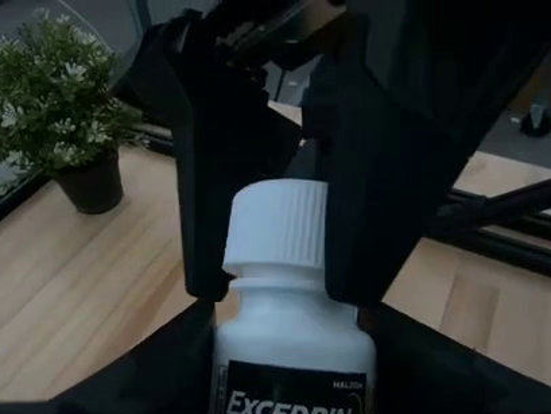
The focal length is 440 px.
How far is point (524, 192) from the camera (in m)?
0.430
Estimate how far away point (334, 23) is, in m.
0.122
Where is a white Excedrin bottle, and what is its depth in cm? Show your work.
Position in the image: (288, 364)
Opposite edges: (216, 328), (373, 344)
Size in pixels = sqrt((373 - 216)^2 + (344 - 328)^2) = 158 px
Actual size ≈ 3.1 cm
Depth = focal length * actual size / size in pixels = 440 * 3.1 / 158 = 8.6 cm
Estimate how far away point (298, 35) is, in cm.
12.9
